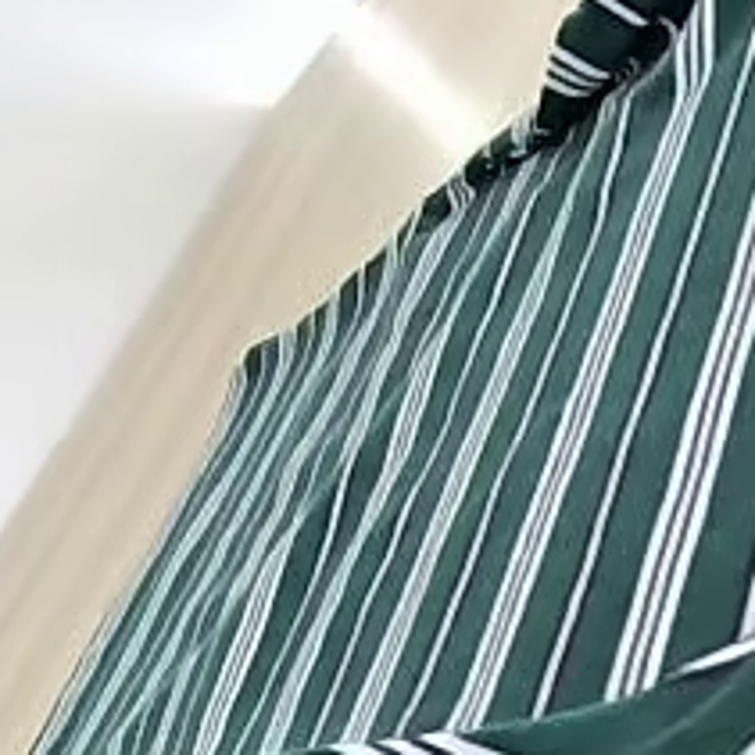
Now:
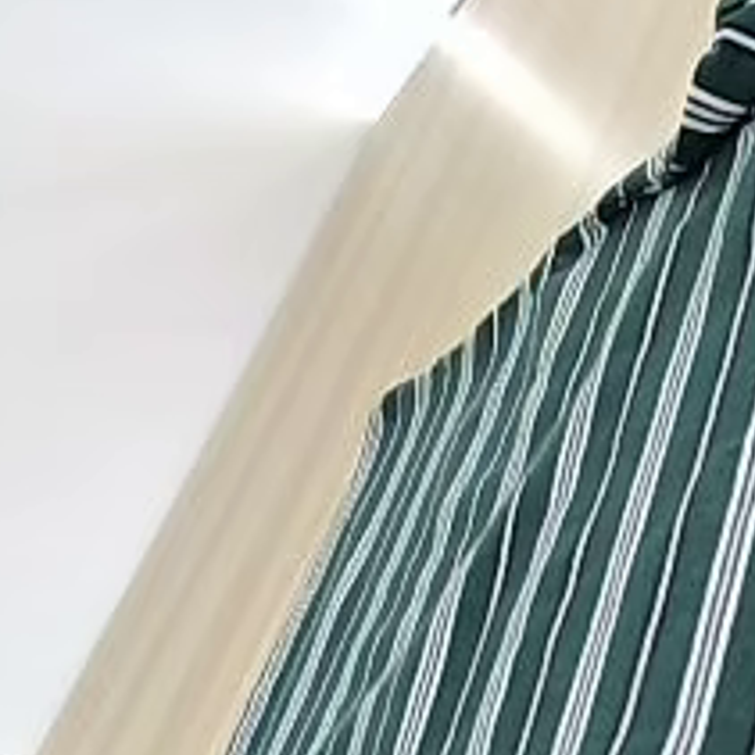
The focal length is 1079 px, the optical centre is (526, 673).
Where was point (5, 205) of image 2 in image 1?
out of view
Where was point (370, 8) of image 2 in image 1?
out of view
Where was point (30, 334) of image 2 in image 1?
out of view
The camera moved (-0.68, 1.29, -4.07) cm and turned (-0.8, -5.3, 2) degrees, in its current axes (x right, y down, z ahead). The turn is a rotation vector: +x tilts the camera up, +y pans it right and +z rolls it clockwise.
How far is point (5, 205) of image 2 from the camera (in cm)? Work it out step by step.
Match in image 1: out of view, so can't triangulate
Depth ≈ 66.4 cm
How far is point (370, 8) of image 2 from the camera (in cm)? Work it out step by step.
Match in image 1: out of view, so can't triangulate
Depth ≈ 80.7 cm
